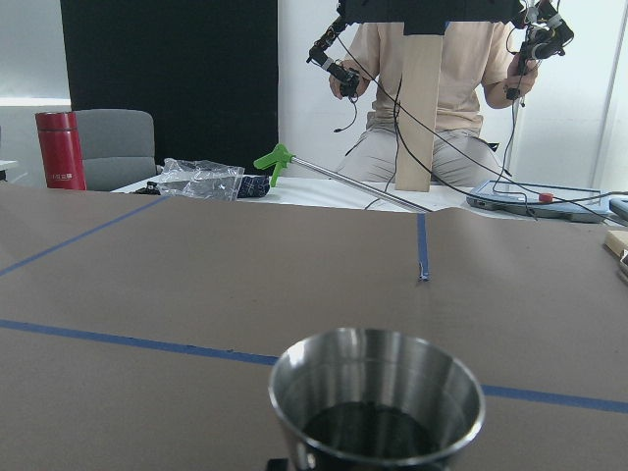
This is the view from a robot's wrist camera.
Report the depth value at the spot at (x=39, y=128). Estimated at 79.3 centimeters.
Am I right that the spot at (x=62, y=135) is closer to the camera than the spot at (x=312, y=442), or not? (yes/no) No.
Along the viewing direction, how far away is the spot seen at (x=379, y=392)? Close to 12.7 centimeters.
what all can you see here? a metal cup on a brown table with tape lines, plus a flask, a chair, a green-handled grabber, clear plastic, cables and a person sitting behind.
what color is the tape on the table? the tape is blue.
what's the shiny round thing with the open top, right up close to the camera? a metal cup
